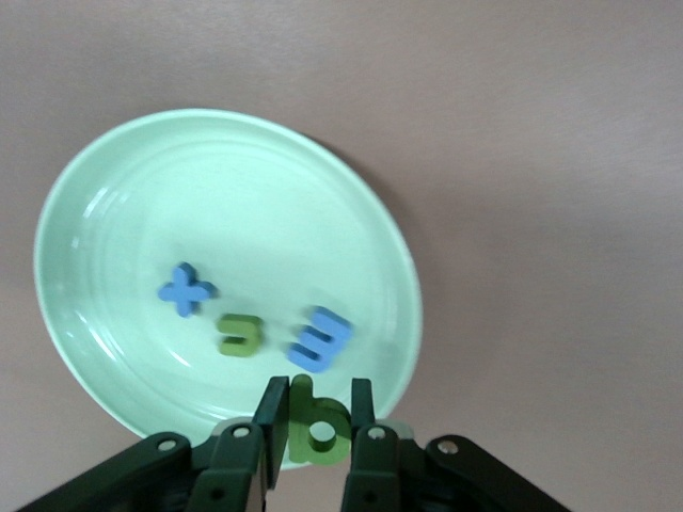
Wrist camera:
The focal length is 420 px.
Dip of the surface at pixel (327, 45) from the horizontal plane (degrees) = 0
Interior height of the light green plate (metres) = 0.026
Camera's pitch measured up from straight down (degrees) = 20
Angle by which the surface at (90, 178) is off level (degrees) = 59
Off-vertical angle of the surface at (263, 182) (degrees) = 88
